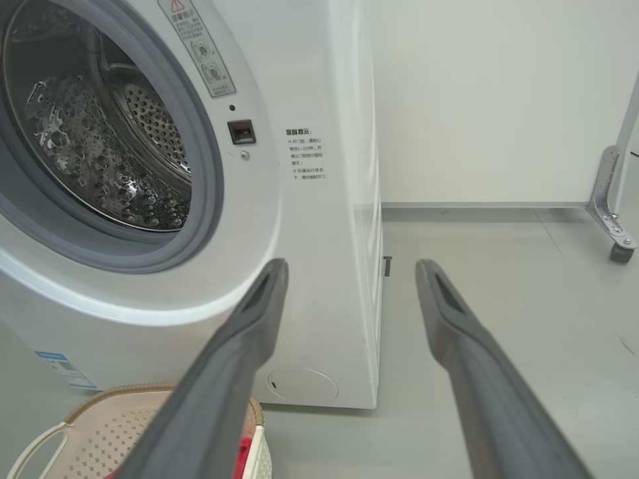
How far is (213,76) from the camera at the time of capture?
0.874ft

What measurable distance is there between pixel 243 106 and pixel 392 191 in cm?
69.9

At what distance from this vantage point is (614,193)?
78.1cm

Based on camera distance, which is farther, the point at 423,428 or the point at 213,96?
the point at 423,428

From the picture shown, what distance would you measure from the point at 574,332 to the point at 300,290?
0.564 m

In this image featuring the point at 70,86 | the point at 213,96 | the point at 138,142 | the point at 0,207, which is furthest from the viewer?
the point at 138,142

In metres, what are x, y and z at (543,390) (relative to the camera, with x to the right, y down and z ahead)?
(0.365, 0.247, 0.507)

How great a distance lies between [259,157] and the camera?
0.300 m

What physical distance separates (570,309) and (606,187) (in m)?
0.371

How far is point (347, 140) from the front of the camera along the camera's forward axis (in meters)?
0.268

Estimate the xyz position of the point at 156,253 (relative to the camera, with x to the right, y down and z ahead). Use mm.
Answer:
(-191, 17, 395)

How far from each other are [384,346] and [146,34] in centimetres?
58.0

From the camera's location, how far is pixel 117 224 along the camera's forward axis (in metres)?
0.483

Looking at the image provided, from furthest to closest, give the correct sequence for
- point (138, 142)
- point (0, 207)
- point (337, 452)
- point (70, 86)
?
point (138, 142), point (70, 86), point (337, 452), point (0, 207)

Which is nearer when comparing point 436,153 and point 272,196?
point 272,196

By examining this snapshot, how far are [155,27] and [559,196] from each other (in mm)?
942

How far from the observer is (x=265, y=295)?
0.087 m

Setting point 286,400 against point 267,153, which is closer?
point 267,153

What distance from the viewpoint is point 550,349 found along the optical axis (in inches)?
22.23

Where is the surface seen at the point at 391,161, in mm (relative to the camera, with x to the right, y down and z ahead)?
(192, -207, 867)

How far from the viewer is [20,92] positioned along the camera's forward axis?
0.424 metres

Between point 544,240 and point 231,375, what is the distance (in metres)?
0.968

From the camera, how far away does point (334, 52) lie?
0.230 metres
